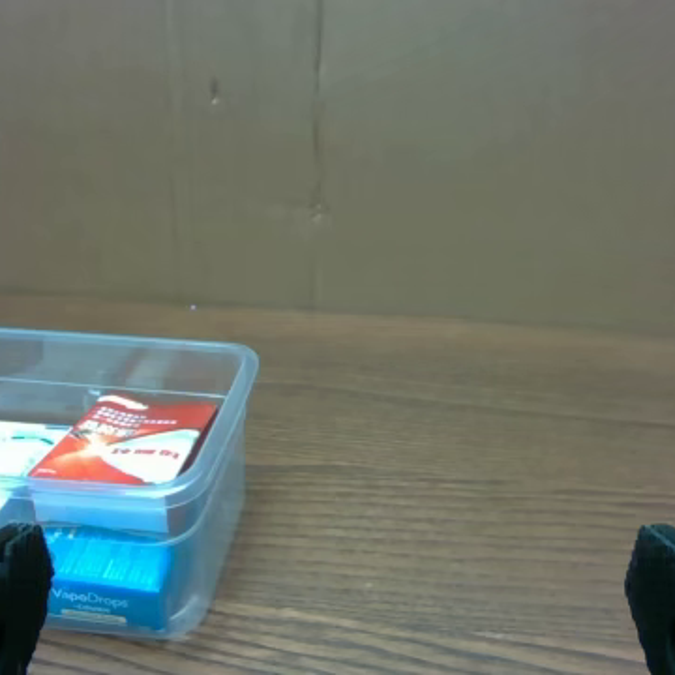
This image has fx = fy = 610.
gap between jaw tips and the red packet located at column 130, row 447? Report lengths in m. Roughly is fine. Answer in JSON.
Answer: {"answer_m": 0.24}
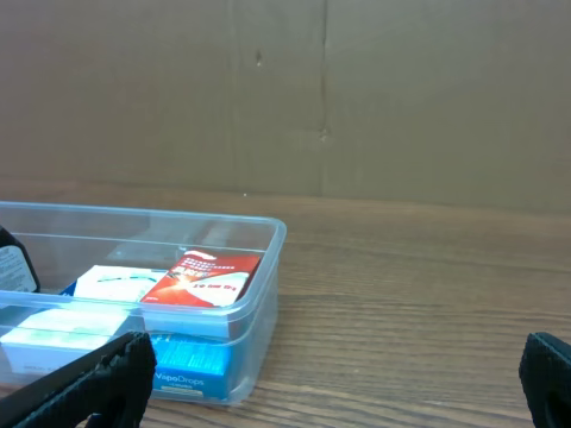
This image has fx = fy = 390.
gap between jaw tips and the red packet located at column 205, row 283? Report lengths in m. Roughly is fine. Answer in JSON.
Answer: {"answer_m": 0.24}
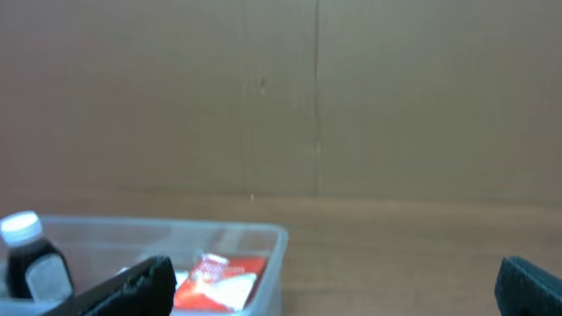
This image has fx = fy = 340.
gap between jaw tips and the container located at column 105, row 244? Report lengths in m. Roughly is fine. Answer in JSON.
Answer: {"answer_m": 0.41}
